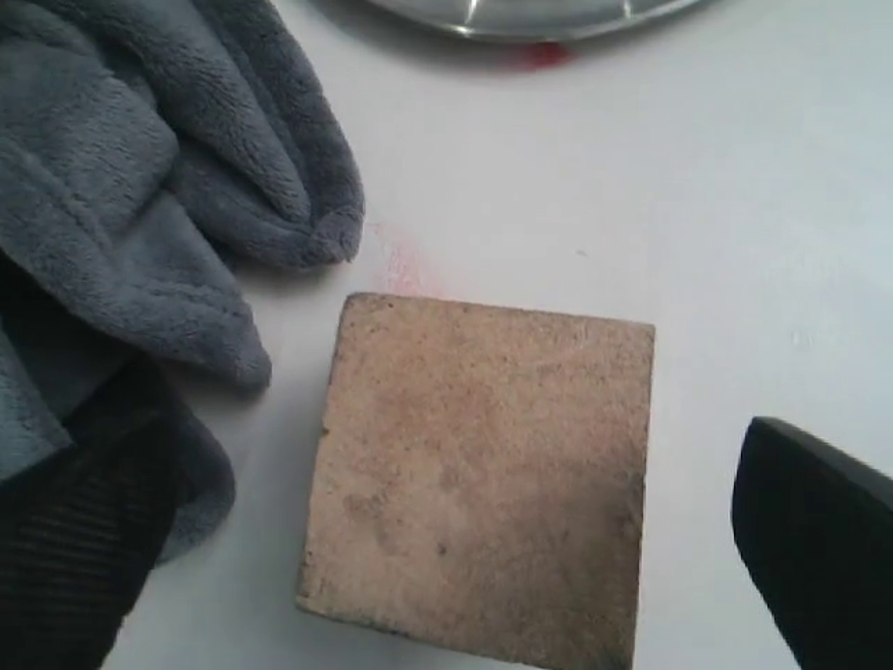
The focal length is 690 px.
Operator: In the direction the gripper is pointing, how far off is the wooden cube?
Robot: 3.0 cm forward.
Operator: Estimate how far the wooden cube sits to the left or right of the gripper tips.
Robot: 0.7 cm to the right, more or less.
